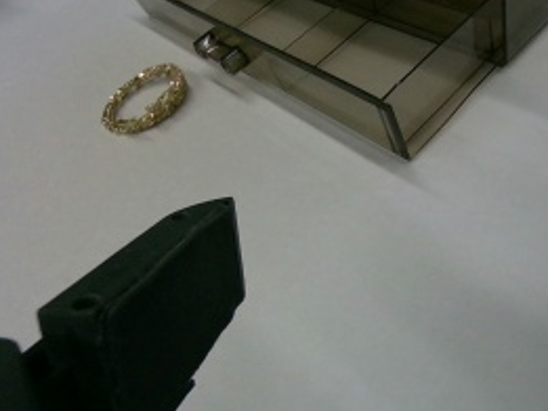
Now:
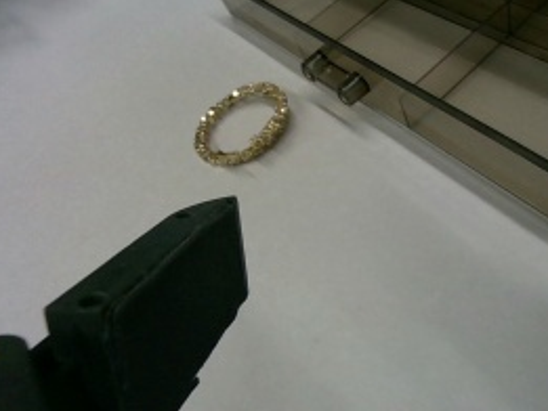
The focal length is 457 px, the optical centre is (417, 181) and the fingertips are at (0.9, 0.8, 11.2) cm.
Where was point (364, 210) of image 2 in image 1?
[239, 157]
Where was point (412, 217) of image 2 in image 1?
[278, 158]
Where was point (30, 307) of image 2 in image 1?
out of view
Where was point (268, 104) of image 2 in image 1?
[170, 82]
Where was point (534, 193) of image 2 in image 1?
[369, 127]
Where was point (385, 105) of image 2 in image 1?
[266, 75]
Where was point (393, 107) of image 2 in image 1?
[270, 74]
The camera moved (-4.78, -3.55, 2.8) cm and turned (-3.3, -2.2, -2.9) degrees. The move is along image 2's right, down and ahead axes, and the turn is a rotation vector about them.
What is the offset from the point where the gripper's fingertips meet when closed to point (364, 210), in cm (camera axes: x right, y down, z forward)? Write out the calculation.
In image 1: (239, 157)
Lens distortion: small
With the camera's turn undone = (239, 157) rotated by (3.3, 2.2, 2.9) degrees = (260, 123)
Shift in x = 260 − 364 = -104 px
Pixels from centre = 260 − 417 = -157 px
Depth = (focal length × move right − pixels from centre × move ahead) / shift = (457 × (-4.78) − (-157) × 2.8) / (-104) = (-2184.46 − (-439.6)) / (-104) = -1744.86 / (-104) = 16.8 cm
Right of the camera = (x − centre x) × depth / focal length = (364 − 417) × 16.8 / 457 = -1.9 cm
Down from the camera = (y − centre y) × depth / focal length = (210 − 181) × 16.8 / 457 = 1.1 cm
Offset = (right, down, depth) − fingertips = (-1.9, 1.1, 16.8) − (0.9, 0.8, 11.2) = (-2.8, 0.3, 5.6) cm
Between the fingers? no
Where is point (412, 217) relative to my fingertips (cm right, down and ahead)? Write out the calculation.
In image 1: (278, 158)
Lens distortion: small
With the camera's turn undone = (278, 158) rotated by (3.3, 2.2, 2.9) degrees = (298, 125)
Shift in x = 298 − 412 = -114 px
Pixels from centre = 298 − 417 = -119 px
Depth = (focal length × move right − pixels from centre × move ahead) / shift = (457 × (-4.78) − (-119) × 2.8) / (-114) = (-2184.46 − (-333.2)) / (-114) = -1851.26 / (-114) = 16.2 cm
Right of the camera = (x − centre x) × depth / focal length = (412 − 417) × 16.2 / 457 = -0.2 cm
Down from the camera = (y − centre y) × depth / focal length = (217 − 181) × 16.2 / 457 = 1.3 cm
Offset = (right, down, depth) − fingertips = (-0.2, 1.3, 16.2) − (0.9, 0.8, 11.2) = (-1.1, 0.5, 5.0) cm
Between the fingers? no
